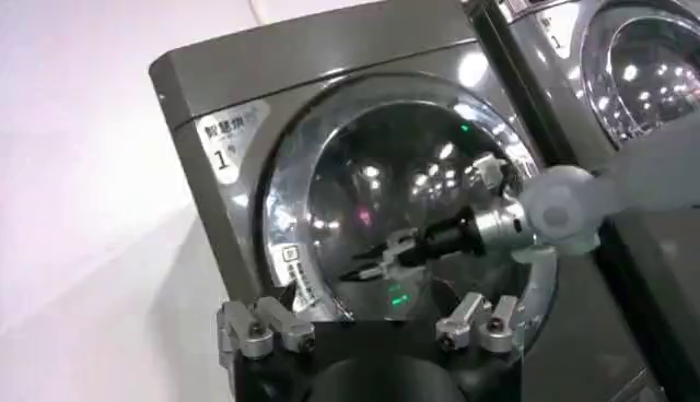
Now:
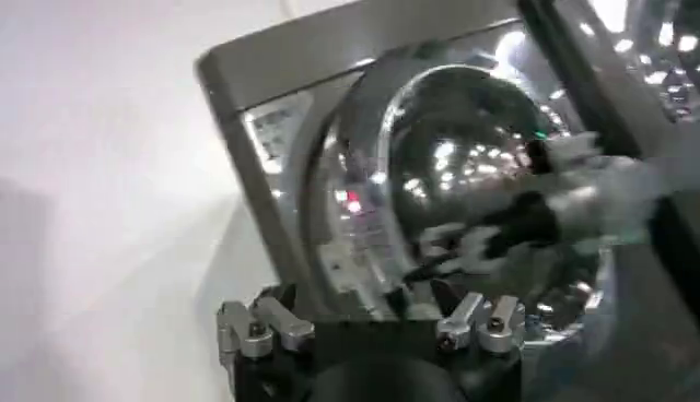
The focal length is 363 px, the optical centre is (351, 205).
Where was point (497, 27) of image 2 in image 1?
[457, 46]
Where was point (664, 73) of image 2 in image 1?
[607, 100]
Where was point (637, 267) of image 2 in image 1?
[581, 281]
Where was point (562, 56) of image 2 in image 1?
[517, 78]
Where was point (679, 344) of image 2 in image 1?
[617, 356]
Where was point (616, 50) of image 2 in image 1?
[566, 76]
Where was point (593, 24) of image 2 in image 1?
[543, 48]
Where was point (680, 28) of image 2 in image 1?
[622, 58]
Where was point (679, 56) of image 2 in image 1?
[620, 84]
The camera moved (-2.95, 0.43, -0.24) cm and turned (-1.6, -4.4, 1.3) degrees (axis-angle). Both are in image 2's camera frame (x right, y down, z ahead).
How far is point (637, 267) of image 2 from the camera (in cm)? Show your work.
Match in image 1: (581, 281)
Lens distortion: small
Without the rotation = (581, 281) rotated by (1.6, 4.4, -1.3) degrees = (622, 268)
Parallax in x = 622 - 637 = -15 px
Pixels from centre = 622 - 351 = 271 px
Depth = (focal length · move right - pixels from centre · move ahead) / parallax = (363 · (-2.95) - 271 · (-0.24)) / (-15) = (-1070.85 - (-65.04)) / (-15) = -1005.81 / (-15) = 67.1 cm
